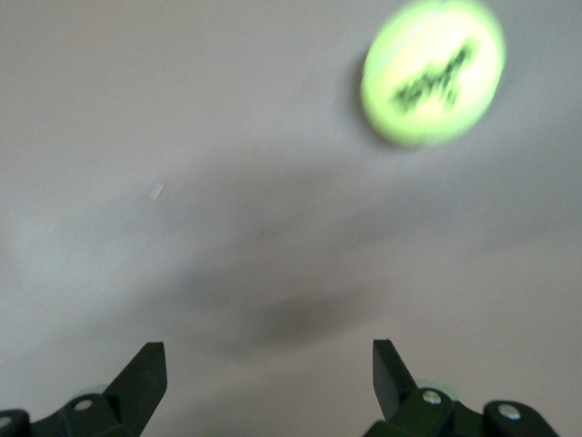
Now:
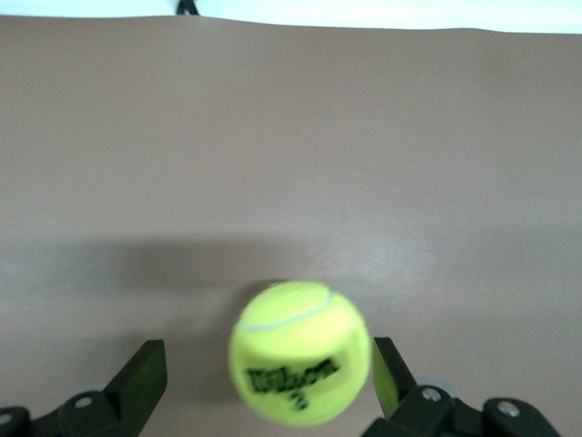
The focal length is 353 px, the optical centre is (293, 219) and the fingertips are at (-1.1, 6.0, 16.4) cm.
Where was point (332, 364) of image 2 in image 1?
[469, 52]
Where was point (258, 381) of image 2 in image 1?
[405, 99]
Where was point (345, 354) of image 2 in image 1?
[474, 40]
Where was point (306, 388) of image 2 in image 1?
[452, 82]
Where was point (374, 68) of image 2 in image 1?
out of view
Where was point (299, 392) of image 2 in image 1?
[446, 89]
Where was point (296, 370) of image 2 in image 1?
[437, 70]
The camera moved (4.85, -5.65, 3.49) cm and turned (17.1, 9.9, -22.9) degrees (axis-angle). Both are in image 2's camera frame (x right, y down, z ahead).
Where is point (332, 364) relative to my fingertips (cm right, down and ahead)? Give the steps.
Match in image 1: (469, 52)
Lens distortion: small
With the camera's turn undone = (469, 52) rotated by (-17.1, -9.9, 22.9) degrees = (416, 231)
Parallax in y = 231 - 364 = -133 px
Pixels from centre = 231 - 219 = 12 px
Depth = (focal length * move down - pixels from centre * move ahead) / parallax = (353 * (-5.65) - 12 * 3.49) / (-133) = (-1994.45 - 41.88) / (-133) = -2036.33 / (-133) = 15.3 cm
Right of the camera = (x - centre x) * depth / focal length = (332 - 293) * 15.3 / 353 = 1.7 cm
Down from the camera = (y - centre y) * depth / focal length = (364 - 219) * 15.3 / 353 = 6.3 cm
From the fingertips = (right, down, depth) - fingertips = (1.7, 6.3, 15.3) - (-1.1, 6.0, 16.4) = (2.8, 0.3, -1.1) cm
Between the fingers? maybe
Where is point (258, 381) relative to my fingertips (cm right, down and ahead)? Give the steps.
Match in image 1: (405, 99)
Lens distortion: small
With the camera's turn undone = (405, 99) rotated by (-17.1, -9.9, 22.9) degrees = (354, 246)
Parallax in y = 246 - 381 = -135 px
Pixels from centre = 246 - 219 = 27 px
Depth = (focal length * move down - pixels from centre * move ahead) / parallax = (353 * (-5.65) - 27 * 3.49) / (-135) = (-1994.45 - 94.23) / (-135) = -2088.68 / (-135) = 15.5 cm
Right of the camera = (x - centre x) * depth / focal length = (258 - 293) * 15.5 / 353 = -1.5 cm
Down from the camera = (y - centre y) * depth / focal length = (381 - 219) * 15.5 / 353 = 7.1 cm
From the fingertips = (right, down, depth) - fingertips = (-1.5, 7.1, 15.5) - (-1.1, 6.0, 16.4) = (-0.4, 1.1, -0.9) cm
Between the fingers? yes
